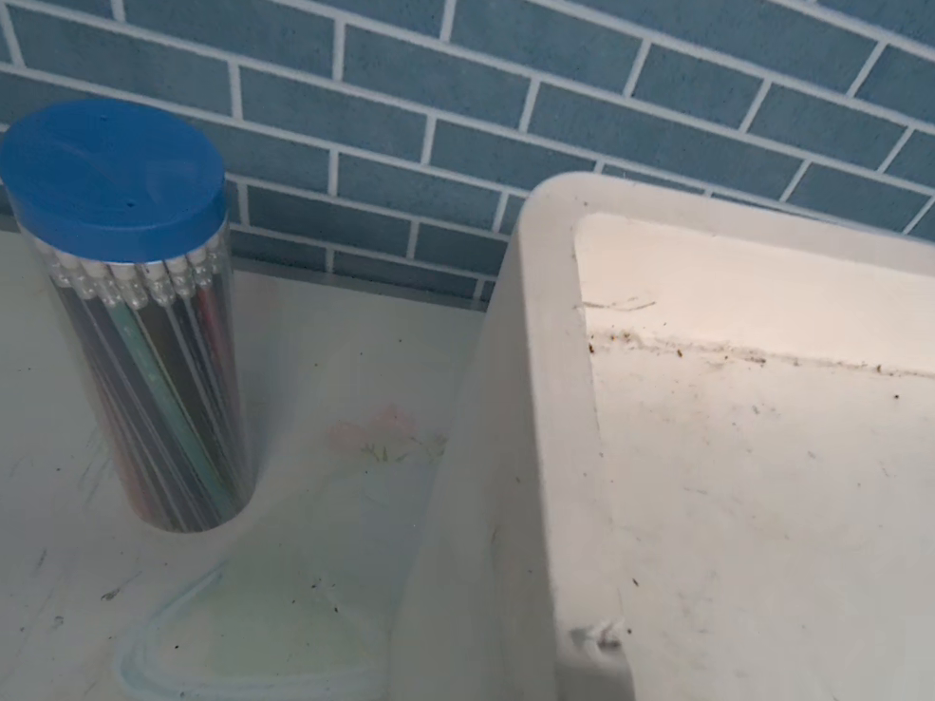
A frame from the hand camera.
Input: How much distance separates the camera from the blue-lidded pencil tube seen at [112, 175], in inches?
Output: around 8.7 inches
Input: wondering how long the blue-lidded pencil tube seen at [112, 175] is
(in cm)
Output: around 20.1 centimetres
